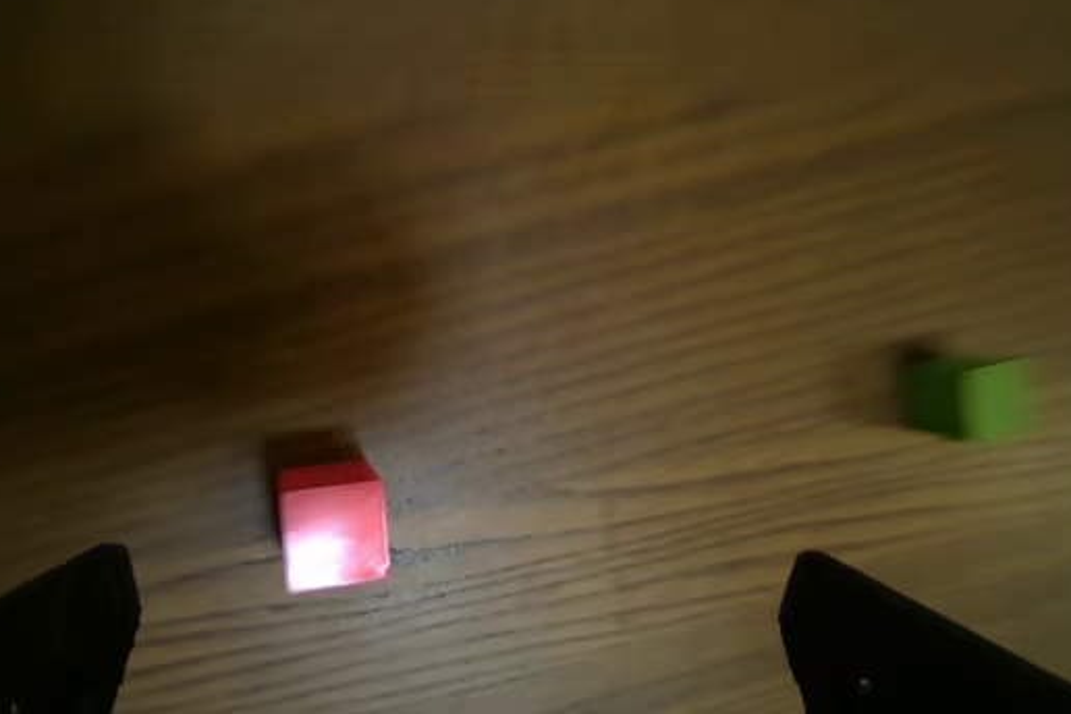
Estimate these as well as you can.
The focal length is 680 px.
Jaw opening for the small hard red cube seen at column 333, row 495?
a: 1.2 centimetres
b: 2.5 centimetres
c: 5.2 centimetres
=> b
How far is the green cube seen at column 966, row 393 from the small hard red cube seen at column 333, row 495?
a: 9.9 centimetres
b: 21.5 centimetres
c: 102.8 centimetres
d: 47.1 centimetres
=> b
Estimate how far from the lens the small hard red cube seen at column 333, row 495 is.
a: 16.9 centimetres
b: 5.1 centimetres
c: 9.3 centimetres
=> a
